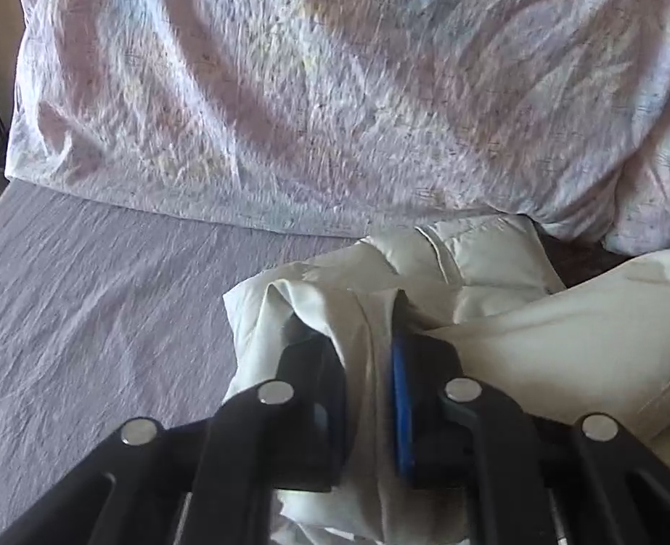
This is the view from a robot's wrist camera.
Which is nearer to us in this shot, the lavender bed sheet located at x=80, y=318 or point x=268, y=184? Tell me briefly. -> The lavender bed sheet located at x=80, y=318, I think.
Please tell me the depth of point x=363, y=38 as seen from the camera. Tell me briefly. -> Somewhere near 24.9 centimeters.
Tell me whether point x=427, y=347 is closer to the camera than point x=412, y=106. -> yep
